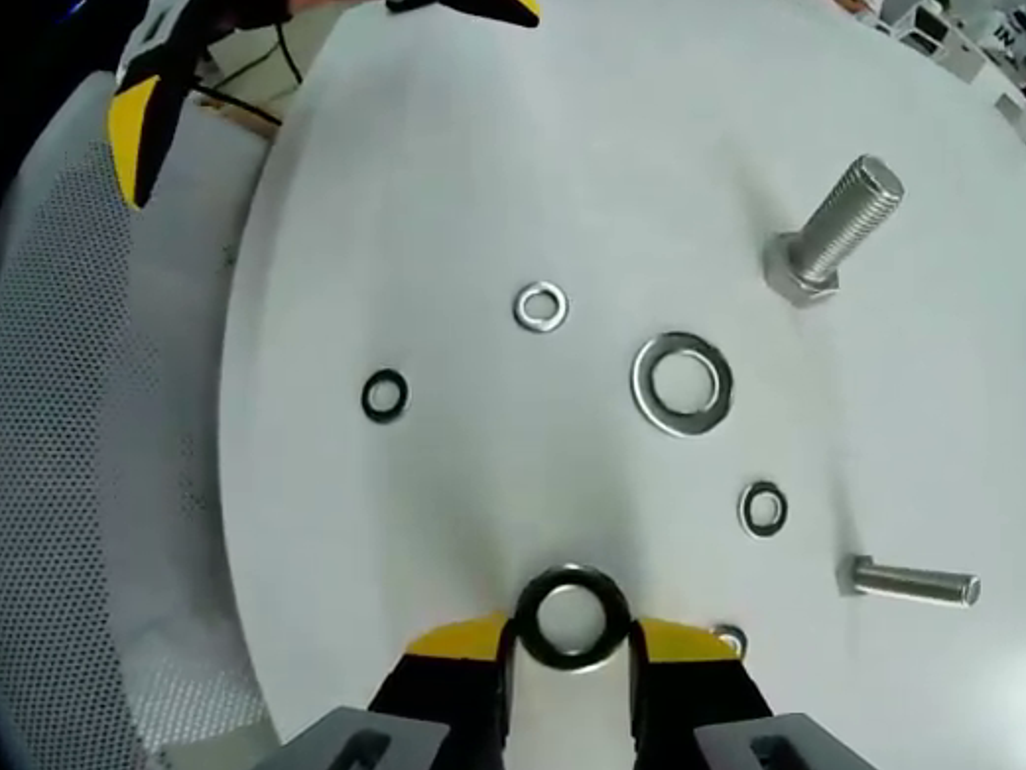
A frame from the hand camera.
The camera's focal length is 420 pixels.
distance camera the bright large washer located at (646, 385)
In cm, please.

13.3 centimeters or so.

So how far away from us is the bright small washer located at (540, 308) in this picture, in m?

Approximately 0.139 meters.

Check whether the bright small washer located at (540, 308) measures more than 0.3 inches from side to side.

Yes.

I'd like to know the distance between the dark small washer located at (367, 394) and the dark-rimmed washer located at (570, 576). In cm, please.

The distance is about 9.2 centimeters.

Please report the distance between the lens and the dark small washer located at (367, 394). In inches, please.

Looks like 5.4 inches.

